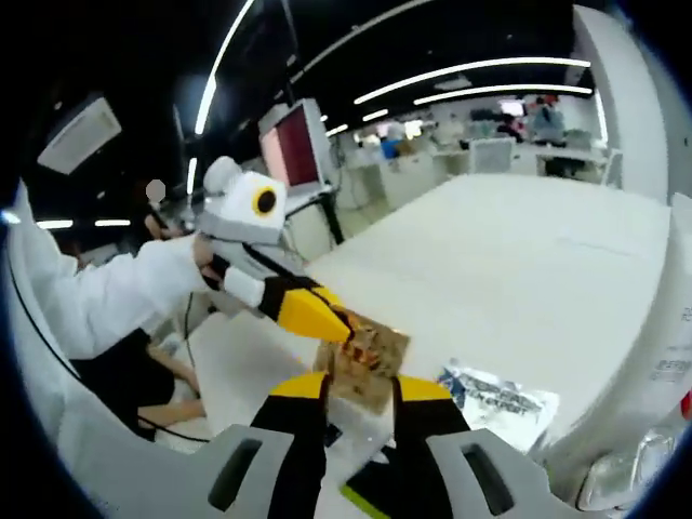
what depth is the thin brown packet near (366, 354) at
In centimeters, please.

13.1 centimeters or so.

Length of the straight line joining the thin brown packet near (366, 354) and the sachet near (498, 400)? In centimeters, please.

Best guess: 13.1 centimeters.

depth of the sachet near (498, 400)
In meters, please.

It's 0.145 meters away.

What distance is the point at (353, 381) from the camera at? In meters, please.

About 0.131 meters from the camera.

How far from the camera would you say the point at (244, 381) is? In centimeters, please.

That's 25.0 centimeters.

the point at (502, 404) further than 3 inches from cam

yes

